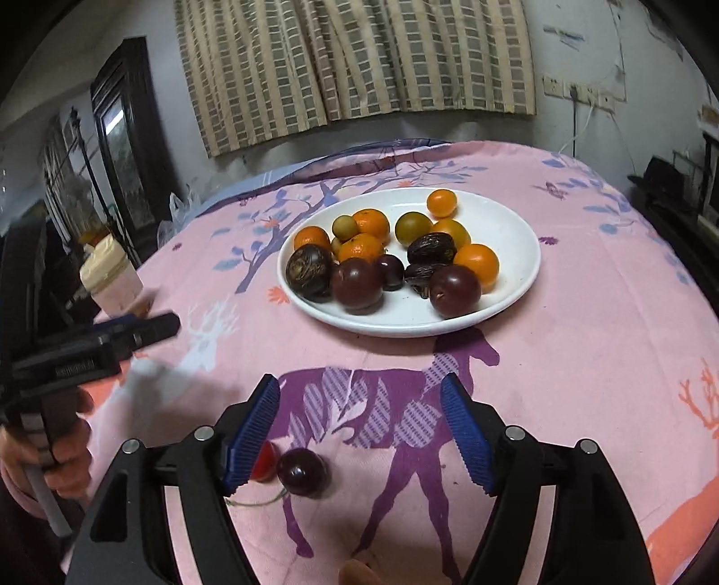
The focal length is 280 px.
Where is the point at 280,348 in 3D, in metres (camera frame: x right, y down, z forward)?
(-0.067, 0.034, 0.221)

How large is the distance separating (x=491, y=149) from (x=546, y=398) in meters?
0.559

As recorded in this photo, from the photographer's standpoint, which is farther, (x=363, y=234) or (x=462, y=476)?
(x=363, y=234)

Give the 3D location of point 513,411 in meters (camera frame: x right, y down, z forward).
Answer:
(0.095, 0.065, 0.144)

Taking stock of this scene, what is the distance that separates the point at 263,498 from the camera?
0.432 ft

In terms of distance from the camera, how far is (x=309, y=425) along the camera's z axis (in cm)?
16.8

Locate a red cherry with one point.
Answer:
(264, 460)

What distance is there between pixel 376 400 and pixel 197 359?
17.8 centimetres

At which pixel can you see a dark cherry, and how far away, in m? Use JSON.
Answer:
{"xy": [301, 471], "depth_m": 0.125}

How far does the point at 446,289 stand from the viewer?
0.600 feet

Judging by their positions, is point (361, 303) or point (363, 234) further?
point (363, 234)

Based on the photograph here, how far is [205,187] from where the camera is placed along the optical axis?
108.2 centimetres

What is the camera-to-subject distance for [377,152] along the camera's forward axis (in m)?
0.509

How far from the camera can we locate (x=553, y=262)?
9.02 inches

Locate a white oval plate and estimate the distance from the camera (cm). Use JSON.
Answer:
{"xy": [517, 225], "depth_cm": 25.0}

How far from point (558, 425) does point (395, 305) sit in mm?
156

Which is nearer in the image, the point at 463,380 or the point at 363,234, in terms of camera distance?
the point at 463,380

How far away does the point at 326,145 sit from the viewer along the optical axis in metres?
1.028

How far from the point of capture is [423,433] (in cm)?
15.1

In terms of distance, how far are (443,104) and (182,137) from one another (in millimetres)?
1345
